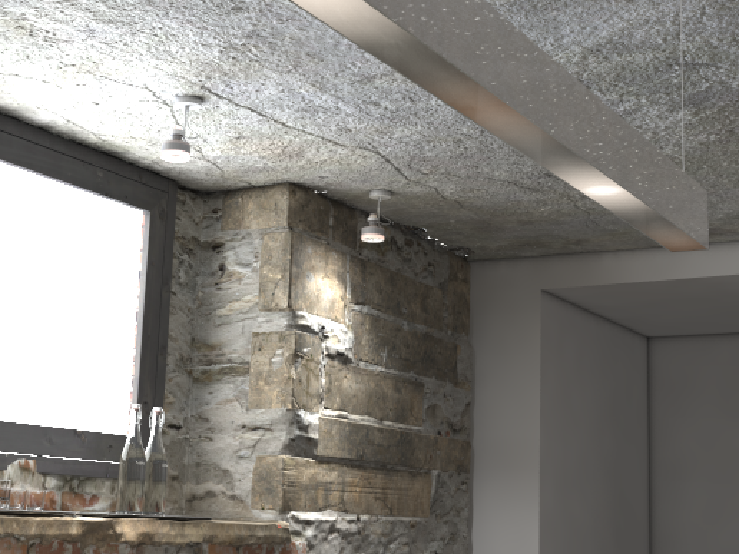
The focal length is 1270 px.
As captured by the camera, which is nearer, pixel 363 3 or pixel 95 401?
pixel 363 3

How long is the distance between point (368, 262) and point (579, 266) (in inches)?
39.1

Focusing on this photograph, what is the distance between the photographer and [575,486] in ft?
17.2

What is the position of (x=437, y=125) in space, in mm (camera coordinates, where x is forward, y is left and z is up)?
(3448, -182, 410)

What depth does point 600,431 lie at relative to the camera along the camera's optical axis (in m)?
5.57

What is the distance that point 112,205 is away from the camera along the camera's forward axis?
12.7 feet

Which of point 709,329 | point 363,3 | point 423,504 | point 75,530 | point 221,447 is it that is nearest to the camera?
point 363,3

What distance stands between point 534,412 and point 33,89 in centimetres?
253

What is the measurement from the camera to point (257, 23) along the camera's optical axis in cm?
277

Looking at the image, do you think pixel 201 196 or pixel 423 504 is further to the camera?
pixel 423 504

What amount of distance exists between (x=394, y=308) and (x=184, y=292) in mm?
842

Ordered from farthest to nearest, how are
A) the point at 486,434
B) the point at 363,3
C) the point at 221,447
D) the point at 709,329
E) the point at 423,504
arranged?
the point at 709,329 > the point at 486,434 > the point at 423,504 > the point at 221,447 > the point at 363,3

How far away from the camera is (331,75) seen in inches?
121

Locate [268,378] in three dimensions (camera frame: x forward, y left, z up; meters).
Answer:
(4.01, 0.32, -0.32)

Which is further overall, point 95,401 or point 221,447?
point 221,447

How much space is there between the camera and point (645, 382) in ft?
20.2

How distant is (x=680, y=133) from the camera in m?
3.47

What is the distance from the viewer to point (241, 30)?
280 cm

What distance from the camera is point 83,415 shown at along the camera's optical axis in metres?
3.69

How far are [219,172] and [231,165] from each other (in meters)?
0.10

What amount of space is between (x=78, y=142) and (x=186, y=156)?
63 cm

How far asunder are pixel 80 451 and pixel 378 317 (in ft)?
4.18

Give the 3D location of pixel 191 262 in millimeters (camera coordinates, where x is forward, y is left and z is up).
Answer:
(4157, 588, 47)
